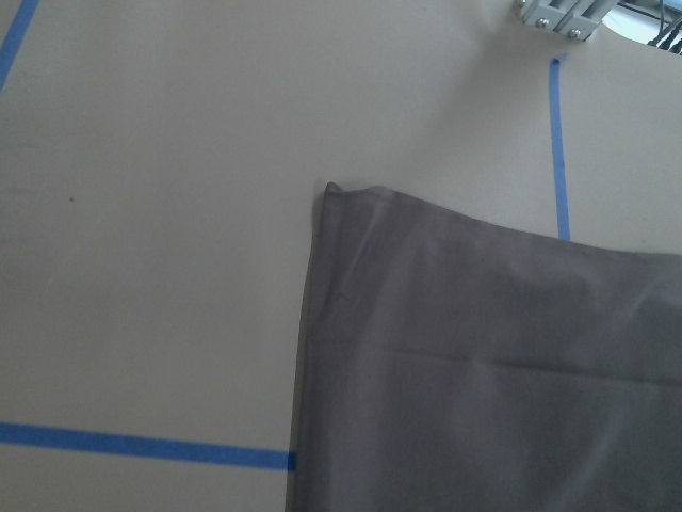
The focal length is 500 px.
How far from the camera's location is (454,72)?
40.2 centimetres

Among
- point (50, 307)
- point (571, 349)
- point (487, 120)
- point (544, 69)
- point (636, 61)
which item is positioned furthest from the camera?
point (636, 61)

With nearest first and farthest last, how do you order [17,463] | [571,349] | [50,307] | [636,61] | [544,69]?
[17,463] → [50,307] → [571,349] → [544,69] → [636,61]

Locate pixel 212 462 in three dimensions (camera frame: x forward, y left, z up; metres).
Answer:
(0.266, 0.069, -0.109)

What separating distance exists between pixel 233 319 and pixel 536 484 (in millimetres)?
211

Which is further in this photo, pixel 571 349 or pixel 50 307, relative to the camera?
pixel 571 349

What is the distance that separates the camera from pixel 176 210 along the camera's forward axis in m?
0.307

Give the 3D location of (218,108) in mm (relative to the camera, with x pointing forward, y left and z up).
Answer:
(338, 84, 103)

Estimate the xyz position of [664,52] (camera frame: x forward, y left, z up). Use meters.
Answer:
(0.476, -0.312, 0.199)

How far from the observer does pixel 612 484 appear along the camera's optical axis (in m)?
0.318

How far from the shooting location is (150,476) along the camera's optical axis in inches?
10.14

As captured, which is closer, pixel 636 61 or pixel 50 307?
pixel 50 307

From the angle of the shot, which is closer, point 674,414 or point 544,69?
point 674,414

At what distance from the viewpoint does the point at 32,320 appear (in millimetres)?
268

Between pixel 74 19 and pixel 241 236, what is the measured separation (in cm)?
18.9

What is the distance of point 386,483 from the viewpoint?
28.3cm

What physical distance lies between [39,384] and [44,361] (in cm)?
1.2

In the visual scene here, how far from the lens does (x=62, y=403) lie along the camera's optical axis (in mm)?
259

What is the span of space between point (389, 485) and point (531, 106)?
0.314 metres

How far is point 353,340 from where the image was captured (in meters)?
0.306

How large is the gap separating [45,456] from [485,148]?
347 mm

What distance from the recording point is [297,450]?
0.276 meters

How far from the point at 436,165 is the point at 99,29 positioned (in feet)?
0.828
